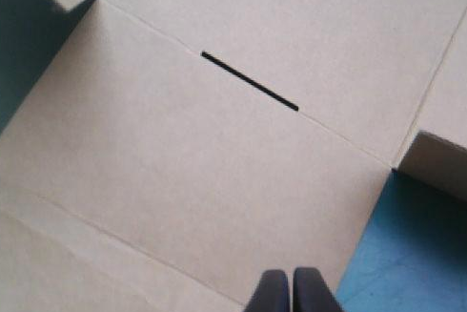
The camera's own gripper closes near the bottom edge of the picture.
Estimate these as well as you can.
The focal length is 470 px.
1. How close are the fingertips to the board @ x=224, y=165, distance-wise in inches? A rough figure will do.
6in.
